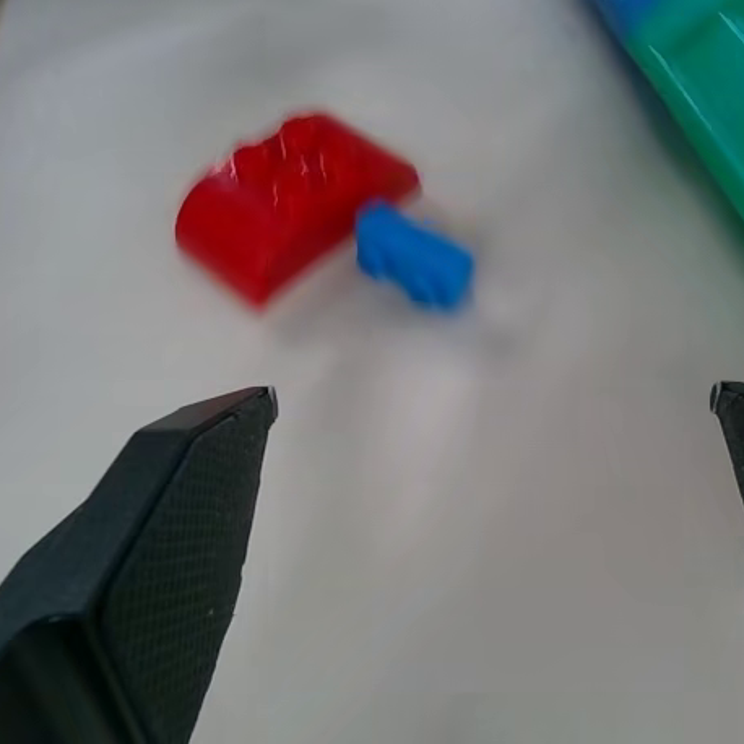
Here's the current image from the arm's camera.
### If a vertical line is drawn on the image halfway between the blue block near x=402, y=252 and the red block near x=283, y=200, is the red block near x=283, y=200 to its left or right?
Left

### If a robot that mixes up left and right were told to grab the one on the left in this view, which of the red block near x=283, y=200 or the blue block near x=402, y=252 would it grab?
The blue block

